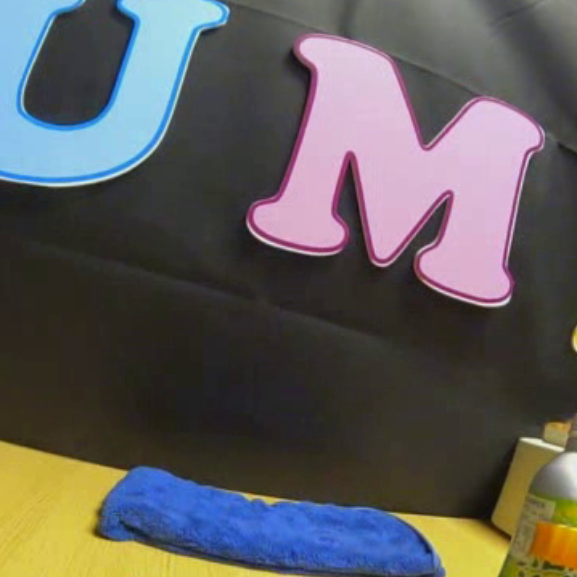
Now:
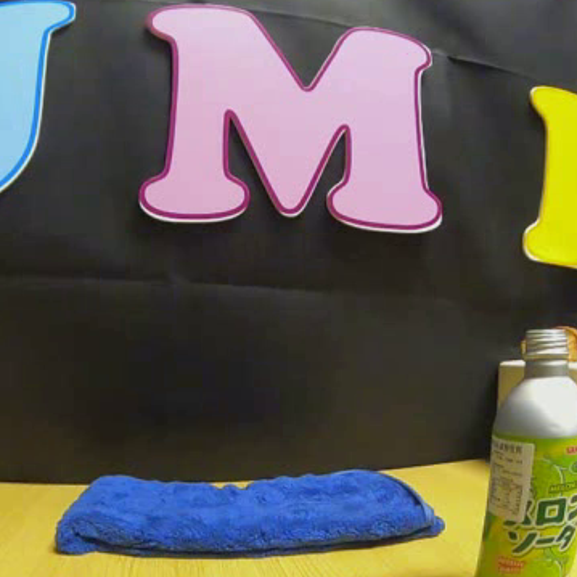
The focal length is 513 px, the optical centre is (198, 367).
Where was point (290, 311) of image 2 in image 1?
[353, 351]
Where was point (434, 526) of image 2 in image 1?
[438, 574]
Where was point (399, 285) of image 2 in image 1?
[455, 348]
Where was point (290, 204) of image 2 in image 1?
[382, 254]
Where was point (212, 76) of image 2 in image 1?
[343, 114]
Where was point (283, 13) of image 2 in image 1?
[421, 66]
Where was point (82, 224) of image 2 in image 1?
[185, 226]
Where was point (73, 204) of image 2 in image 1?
[181, 205]
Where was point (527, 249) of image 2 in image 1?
[576, 341]
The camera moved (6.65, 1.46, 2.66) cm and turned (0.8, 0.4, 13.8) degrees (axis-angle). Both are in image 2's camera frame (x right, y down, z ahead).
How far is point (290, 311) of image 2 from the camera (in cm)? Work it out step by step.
Match in image 1: (353, 351)
Lens distortion: too large to triangulate
Estimated depth: about 55.5 cm
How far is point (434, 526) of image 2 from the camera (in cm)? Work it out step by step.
Match in image 1: (438, 574)
Lens distortion: too large to triangulate
Estimated depth: about 38.7 cm
